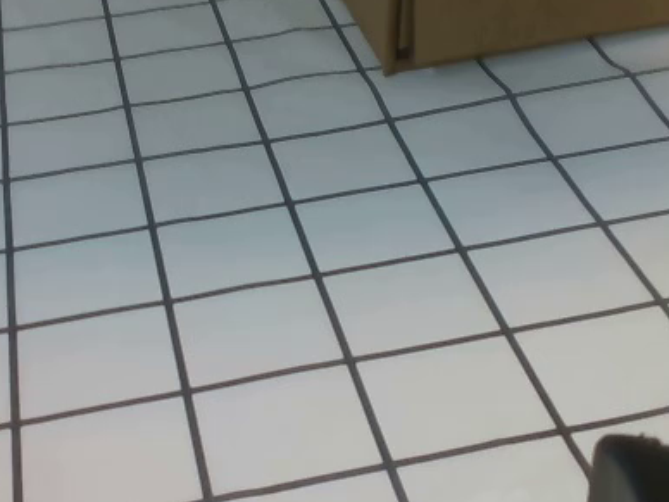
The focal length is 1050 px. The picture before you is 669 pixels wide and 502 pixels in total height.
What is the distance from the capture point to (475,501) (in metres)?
0.276

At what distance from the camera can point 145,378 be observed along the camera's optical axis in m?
0.311

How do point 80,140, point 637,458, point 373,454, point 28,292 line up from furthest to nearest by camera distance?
point 80,140
point 28,292
point 373,454
point 637,458

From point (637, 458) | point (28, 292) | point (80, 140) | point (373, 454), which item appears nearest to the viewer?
point (637, 458)

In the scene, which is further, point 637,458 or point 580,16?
point 580,16

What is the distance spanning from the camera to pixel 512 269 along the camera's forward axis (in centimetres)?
34.4

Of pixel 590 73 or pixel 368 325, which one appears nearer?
pixel 368 325

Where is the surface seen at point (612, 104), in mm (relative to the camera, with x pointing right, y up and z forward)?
(107, 57, 417)

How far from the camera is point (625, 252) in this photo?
34.9 cm

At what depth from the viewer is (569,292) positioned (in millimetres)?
336

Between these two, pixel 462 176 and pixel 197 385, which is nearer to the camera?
pixel 197 385

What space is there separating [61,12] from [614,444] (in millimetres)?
432

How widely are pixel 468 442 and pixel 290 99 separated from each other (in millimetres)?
187

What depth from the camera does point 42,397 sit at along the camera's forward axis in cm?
30.6

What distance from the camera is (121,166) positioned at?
1.298 feet

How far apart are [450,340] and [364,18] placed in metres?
0.187

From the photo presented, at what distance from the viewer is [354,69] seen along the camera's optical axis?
1.458 ft

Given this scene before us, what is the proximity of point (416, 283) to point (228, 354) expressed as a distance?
0.218 feet

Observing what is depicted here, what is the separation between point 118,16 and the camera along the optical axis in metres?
0.489

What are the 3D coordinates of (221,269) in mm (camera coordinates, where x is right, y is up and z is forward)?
(-38, -6, 348)

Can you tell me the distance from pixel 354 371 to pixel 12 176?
0.163m

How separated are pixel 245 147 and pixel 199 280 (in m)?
0.077

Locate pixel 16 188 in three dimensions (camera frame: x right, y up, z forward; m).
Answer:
(-0.118, 0.023, 0.386)
